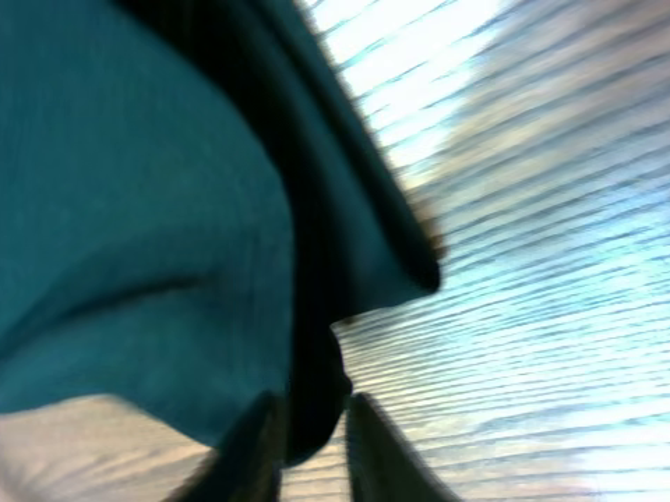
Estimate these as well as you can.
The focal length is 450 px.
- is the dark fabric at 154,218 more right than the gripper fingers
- no
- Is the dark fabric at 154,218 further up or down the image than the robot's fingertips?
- In the image, the dark fabric at 154,218 appears further up.
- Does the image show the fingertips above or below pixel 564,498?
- In the image, the fingertips are above pixel 564,498.
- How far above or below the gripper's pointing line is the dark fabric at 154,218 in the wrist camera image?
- Shift 0.5 in up to line up.
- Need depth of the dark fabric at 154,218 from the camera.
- It's 6.6 in away.
